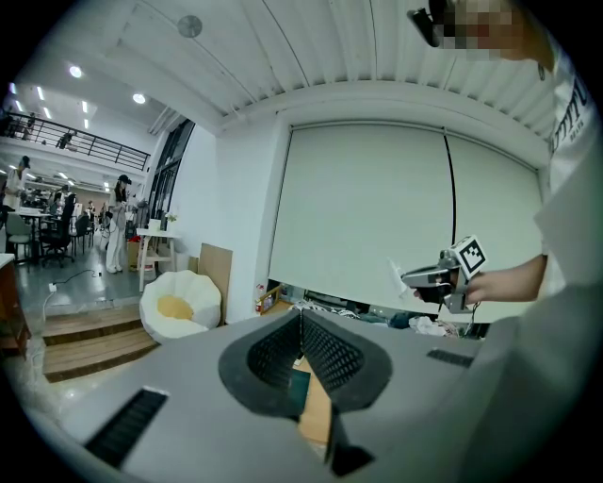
pixel (398, 147)-to-pixel (214, 300) depth gap: 0.233 metres.
pixel (414, 229) camera depth: 1.079 metres.
depth reading for pixel (302, 140): 1.472 metres.
